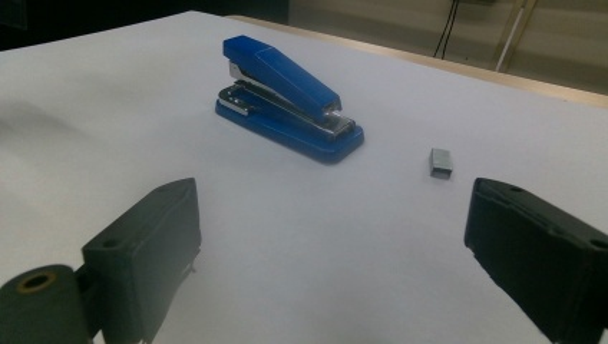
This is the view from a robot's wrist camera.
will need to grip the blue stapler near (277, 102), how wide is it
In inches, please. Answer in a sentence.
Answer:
I'd put it at 2.3 inches.
